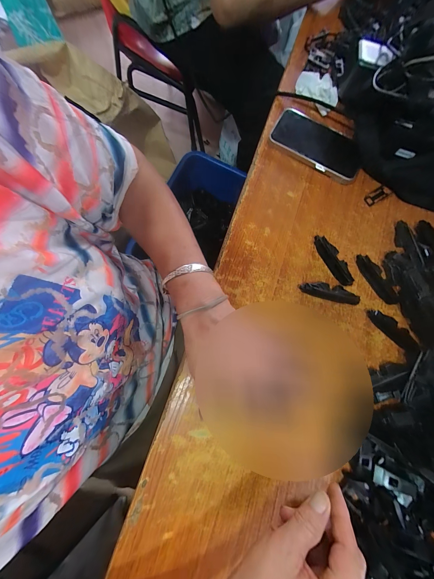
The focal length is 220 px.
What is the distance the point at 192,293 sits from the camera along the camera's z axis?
0.750 feet

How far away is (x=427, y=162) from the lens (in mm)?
331

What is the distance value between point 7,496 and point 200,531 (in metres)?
0.200

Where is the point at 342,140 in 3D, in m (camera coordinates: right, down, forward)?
(0.200, -0.238, 0.345)

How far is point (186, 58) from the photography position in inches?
23.10

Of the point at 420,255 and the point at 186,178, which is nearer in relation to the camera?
the point at 420,255

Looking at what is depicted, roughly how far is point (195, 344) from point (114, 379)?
0.108 m

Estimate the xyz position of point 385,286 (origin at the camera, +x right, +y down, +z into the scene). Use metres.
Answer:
(0.242, -0.004, 0.311)

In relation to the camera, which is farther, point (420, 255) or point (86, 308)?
point (420, 255)

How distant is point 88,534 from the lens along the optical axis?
680 mm

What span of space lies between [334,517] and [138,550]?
0.687 ft

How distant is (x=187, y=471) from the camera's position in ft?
0.831

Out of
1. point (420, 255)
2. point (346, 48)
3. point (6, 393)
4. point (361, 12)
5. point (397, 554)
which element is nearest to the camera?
point (6, 393)

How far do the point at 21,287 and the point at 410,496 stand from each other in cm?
44.5

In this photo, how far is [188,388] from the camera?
0.270m

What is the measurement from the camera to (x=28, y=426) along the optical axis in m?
0.166

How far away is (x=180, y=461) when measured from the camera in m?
0.255

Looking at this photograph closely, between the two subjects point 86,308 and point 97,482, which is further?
point 97,482

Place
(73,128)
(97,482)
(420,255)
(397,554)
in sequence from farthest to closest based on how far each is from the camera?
(97,482), (420,255), (397,554), (73,128)

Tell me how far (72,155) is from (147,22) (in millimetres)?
667

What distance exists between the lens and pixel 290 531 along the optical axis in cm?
18.6

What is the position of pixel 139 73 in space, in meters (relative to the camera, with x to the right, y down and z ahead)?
(-0.272, -0.752, 0.754)

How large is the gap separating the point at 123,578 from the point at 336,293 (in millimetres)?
401
